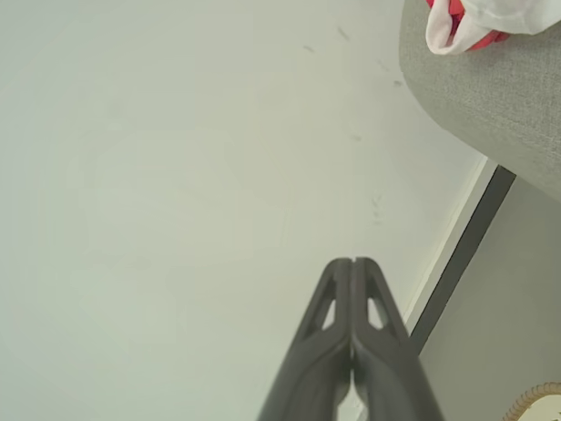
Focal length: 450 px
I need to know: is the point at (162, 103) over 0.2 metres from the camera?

Yes.

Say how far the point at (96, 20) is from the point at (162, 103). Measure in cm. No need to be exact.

11 centimetres.

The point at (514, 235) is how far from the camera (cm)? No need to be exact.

63 centimetres.

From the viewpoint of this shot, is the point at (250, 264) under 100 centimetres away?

Yes.

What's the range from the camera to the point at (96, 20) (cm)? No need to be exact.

57 centimetres.

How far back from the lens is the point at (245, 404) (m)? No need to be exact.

0.83 metres.

